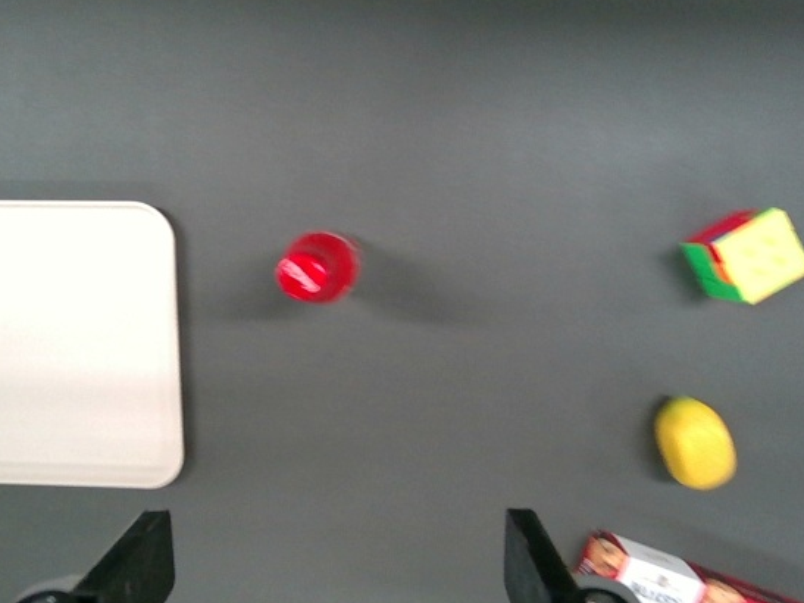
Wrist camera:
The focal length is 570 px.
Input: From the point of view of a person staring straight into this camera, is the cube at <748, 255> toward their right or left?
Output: left
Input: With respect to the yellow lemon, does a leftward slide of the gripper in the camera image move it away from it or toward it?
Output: away from it
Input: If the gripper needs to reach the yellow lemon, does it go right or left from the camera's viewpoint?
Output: right
